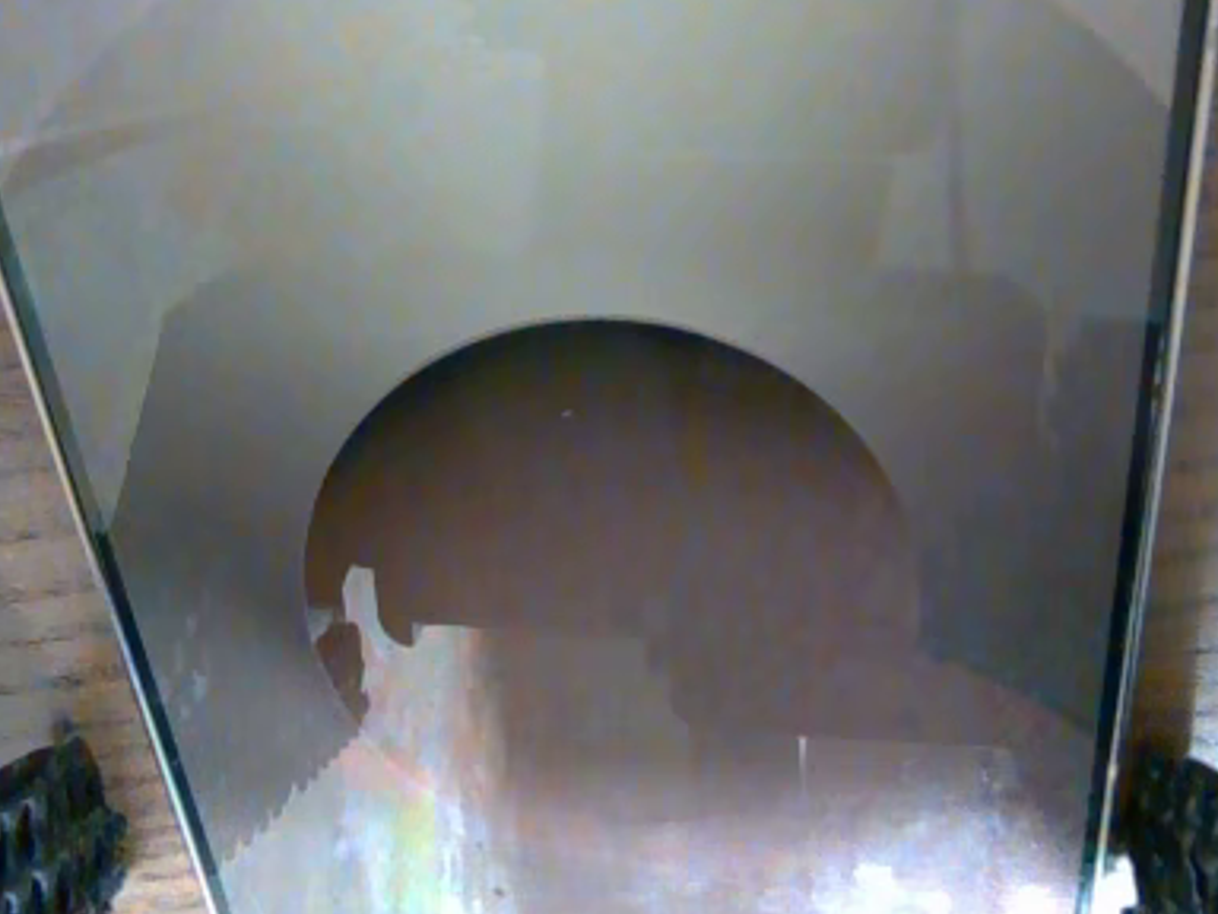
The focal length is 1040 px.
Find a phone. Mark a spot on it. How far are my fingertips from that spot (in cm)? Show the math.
Where the fingertips would meet: pixel (635, 814), depth: about 9.5 cm
Phone: pixel (585, 223), depth: about 6.8 cm
Forward = object depth - fingertip depth = 6.8 - 9.5 = -2.7 cm
Right of the fingertips: about -0.3 cm
Down from the fingertips: about -4.9 cm
Total distance = sqrt(forward^2 + right^2 + down^2) = sqrt((-2.7)^2 + (-0.3)^2 + (-4.9)^2) = 5.6 cm
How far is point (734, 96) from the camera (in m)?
0.064
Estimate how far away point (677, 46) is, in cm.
6.3
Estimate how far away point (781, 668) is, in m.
0.083
